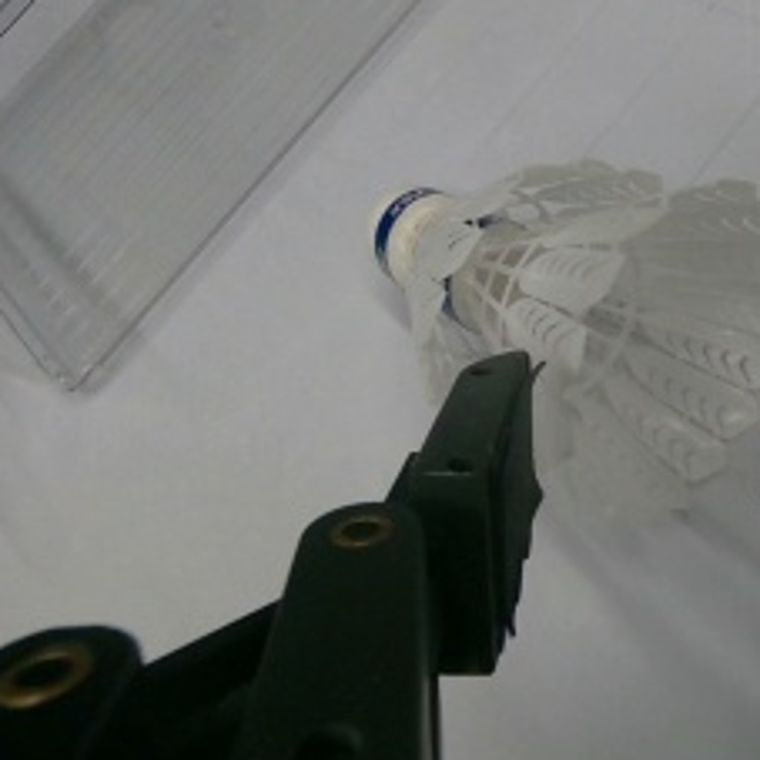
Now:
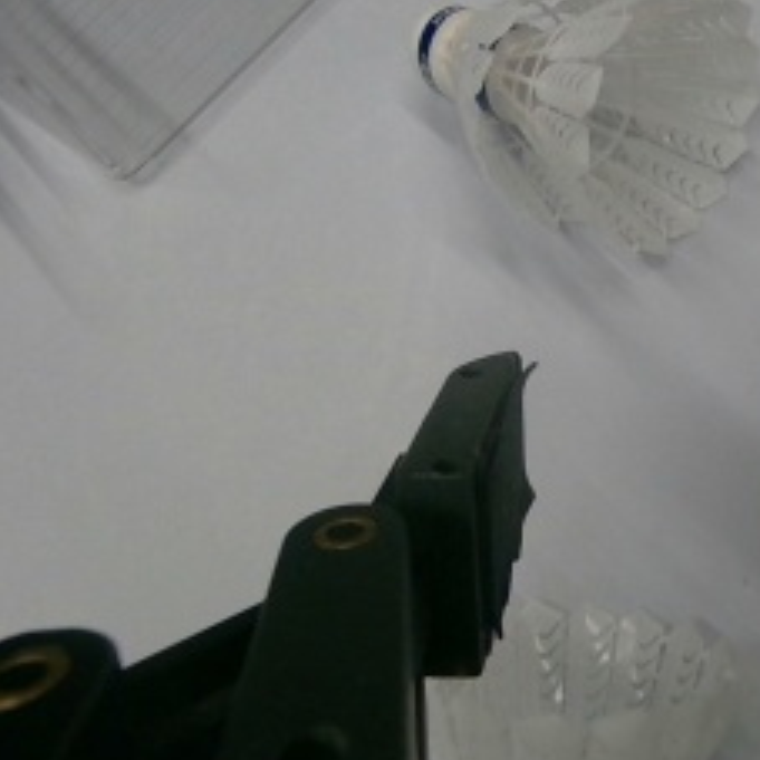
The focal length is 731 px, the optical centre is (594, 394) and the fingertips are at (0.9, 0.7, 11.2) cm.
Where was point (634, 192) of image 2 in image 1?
[642, 418]
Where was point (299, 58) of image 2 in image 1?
[257, 236]
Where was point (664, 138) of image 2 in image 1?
[677, 348]
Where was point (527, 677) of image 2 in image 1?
out of view
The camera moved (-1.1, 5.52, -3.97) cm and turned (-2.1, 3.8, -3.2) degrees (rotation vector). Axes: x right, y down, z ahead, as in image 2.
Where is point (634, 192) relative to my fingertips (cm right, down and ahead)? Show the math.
Match in image 1: (642, 418)
Lens distortion: small
Corrected for the turn = (642, 418) rotated by (2.1, -3.8, 3.2) degrees = (593, 392)
Shift in y = 392 − 192 = 200 px
Pixels from centre = 392 − 394 = -2 px
Depth = (focal length × move down − pixels from centre × move ahead) ÷ shift = (731 × 5.52 − (-2) × (-3.97)) ÷ 200 = (4035.12 − 7.94) ÷ 200 = 4027.18 ÷ 200 = 20.1 cm
Right of the camera = (x − centre x) × depth ÷ focal length = (634 − 594) × 20.1 ÷ 731 = 1.1 cm
Down from the camera = (y − centre y) × depth ÷ focal length = (192 − 394) × 20.1 ÷ 731 = -5.6 cm
Offset = (right, down, depth) − fingertips = (1.1, -5.6, 20.1) − (0.9, 0.7, 11.2) = (0.2, -6.3, 8.9) cm
Between the fingers? no
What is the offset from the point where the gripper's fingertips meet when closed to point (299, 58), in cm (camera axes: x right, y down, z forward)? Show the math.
Match in image 1: (257, 236)
Lens distortion: small
Corrected for the turn = (257, 236) rotated by (2.1, -3.8, 3.2) degrees = (203, 181)
Shift in y = 181 − 58 = 123 px
Pixels from centre = 181 − 394 = -213 px
Depth = (focal length × move down − pixels from centre × move ahead) ÷ shift = (731 × 5.52 − (-213) × (-3.97)) ÷ 123 = (4035.12 − 845.61) ÷ 123 = 3189.51 ÷ 123 = 25.9 cm
Right of the camera ≈ -10.6 cm
Down from the camera ≈ -12.0 cm
Offset = (right, down, depth) − fingertips = (-10.6, -12.0, 25.9) − (0.9, 0.7, 11.2) = (-11.5, -12.7, 14.7) cm
Between the fingers? no
